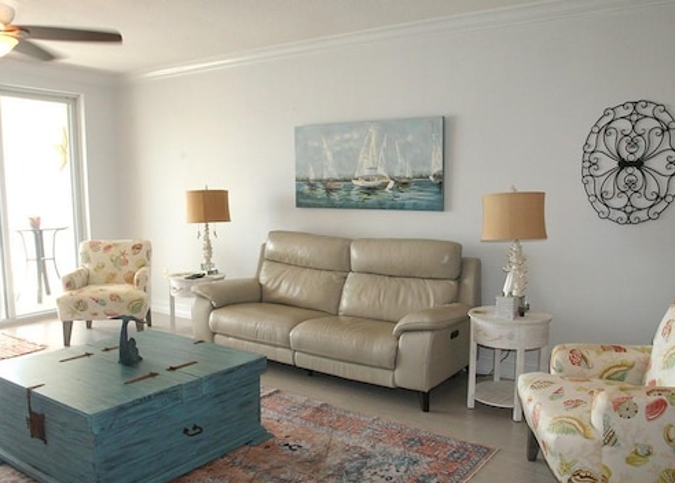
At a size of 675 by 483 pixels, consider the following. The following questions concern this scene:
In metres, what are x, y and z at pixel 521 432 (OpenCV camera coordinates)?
(1.03, 1.07, 3.11)

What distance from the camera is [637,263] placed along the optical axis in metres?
3.52

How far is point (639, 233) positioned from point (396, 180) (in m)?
1.73

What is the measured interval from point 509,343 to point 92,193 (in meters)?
4.86

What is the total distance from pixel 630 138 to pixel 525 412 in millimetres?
1923

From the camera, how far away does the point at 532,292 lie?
3.89 meters

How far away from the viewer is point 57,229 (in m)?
6.19

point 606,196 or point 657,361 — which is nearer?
point 657,361

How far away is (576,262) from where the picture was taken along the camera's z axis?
372cm

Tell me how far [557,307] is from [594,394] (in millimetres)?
1527

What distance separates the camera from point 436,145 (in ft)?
13.7

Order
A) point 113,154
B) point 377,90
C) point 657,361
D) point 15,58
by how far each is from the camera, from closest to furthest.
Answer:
point 657,361 → point 377,90 → point 15,58 → point 113,154

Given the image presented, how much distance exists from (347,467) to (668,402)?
1.43 metres

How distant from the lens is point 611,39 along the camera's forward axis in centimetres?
355

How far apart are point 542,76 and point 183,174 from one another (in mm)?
3628

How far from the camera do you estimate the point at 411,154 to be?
4.30m

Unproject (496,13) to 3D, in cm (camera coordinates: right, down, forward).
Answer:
(107, -152, 388)

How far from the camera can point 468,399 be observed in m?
3.51

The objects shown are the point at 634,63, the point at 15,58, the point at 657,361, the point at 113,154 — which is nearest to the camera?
the point at 657,361

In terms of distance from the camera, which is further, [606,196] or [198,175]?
[198,175]

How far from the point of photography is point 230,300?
4.49 metres

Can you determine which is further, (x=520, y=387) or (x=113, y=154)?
(x=113, y=154)

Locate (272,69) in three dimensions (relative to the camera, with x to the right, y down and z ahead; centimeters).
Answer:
(-56, -149, 509)
